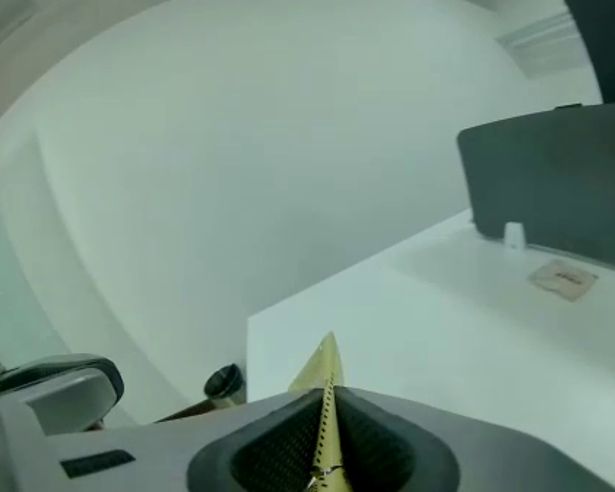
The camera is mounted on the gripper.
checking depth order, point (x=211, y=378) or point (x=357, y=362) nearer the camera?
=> Point (x=357, y=362) is nearer the lens.
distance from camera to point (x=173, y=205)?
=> Its depth is about 108.0 cm.
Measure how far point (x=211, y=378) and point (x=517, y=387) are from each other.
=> Around 146.3 cm, point to point.
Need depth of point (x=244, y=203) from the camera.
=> Depth: 115.9 cm.
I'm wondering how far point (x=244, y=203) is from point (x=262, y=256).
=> That's roughly 29.5 cm.
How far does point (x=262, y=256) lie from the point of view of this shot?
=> 120.6 cm.
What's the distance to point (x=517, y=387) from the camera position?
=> Around 13.5 cm.
